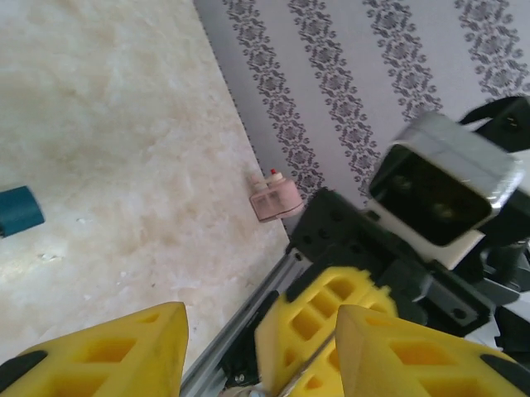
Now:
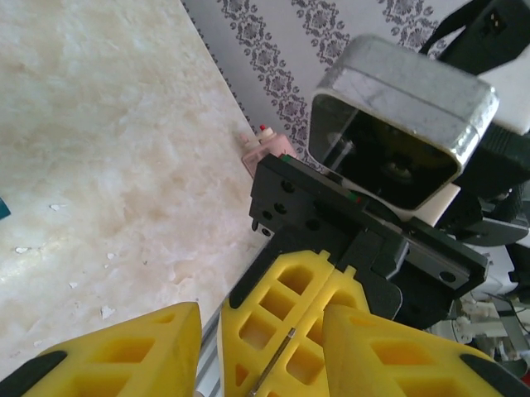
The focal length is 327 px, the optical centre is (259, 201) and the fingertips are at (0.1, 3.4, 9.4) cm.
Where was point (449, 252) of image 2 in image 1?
[462, 293]
